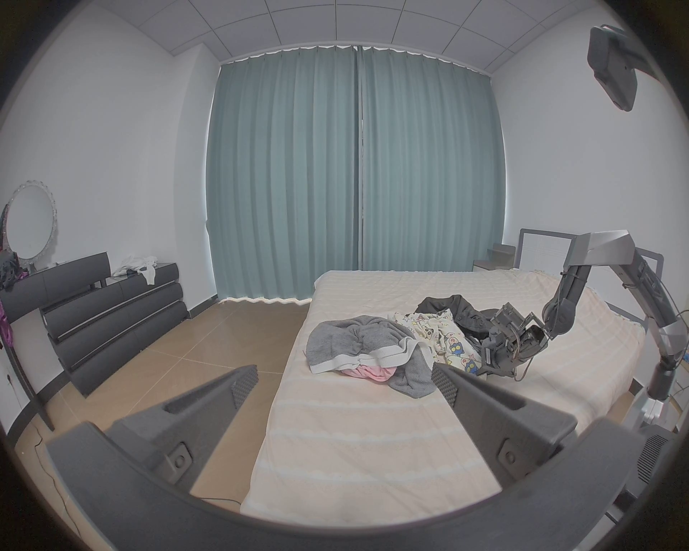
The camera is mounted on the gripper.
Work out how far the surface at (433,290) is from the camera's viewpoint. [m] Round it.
approx. 1.0 m

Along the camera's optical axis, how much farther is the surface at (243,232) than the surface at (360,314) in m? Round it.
approx. 1.0 m

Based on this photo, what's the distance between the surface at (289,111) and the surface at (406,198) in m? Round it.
approx. 1.5 m

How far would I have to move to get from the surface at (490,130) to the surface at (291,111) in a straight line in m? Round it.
approx. 2.2 m

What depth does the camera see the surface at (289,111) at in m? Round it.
approx. 1.4 m

